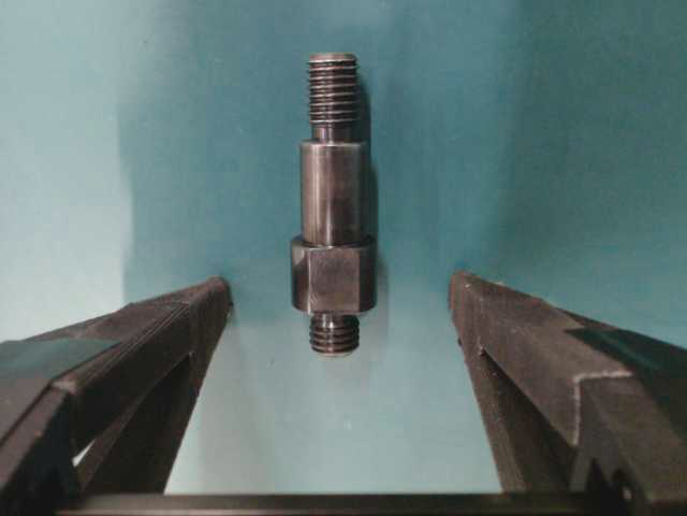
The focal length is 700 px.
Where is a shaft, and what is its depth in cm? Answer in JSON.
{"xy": [335, 204], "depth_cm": 15.0}
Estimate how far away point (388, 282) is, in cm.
16.8
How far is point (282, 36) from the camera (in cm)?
15.0
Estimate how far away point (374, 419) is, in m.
0.179
